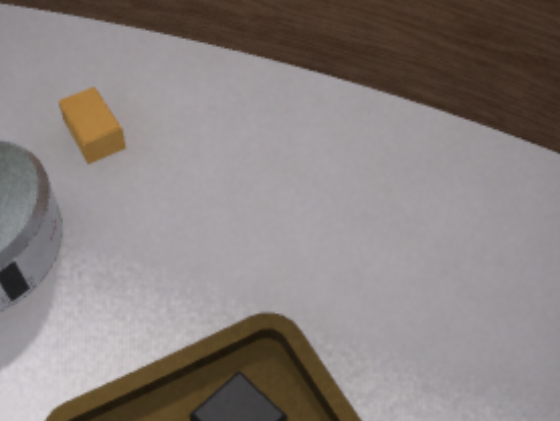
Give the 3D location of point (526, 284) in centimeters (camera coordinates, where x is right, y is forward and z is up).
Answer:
(12.4, 25.6, -3.6)

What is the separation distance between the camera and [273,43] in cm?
66.4

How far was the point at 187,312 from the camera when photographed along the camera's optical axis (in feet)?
0.761

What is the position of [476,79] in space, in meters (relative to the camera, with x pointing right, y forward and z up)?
(0.229, 0.603, 0.153)

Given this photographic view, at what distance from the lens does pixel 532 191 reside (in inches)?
11.64

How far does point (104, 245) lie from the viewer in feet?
0.817

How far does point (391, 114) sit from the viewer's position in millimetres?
323

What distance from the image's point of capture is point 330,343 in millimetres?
229

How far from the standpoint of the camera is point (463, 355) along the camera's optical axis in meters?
0.230

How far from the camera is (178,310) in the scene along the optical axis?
0.762 feet
